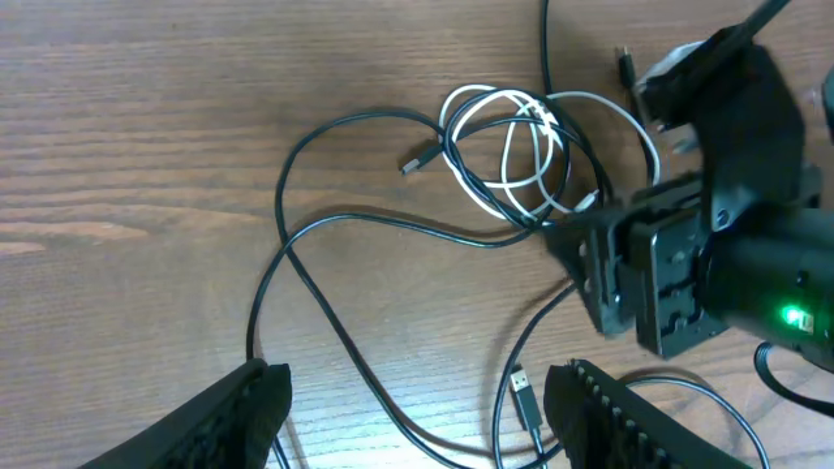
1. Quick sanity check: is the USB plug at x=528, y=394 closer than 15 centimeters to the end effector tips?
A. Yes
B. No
B
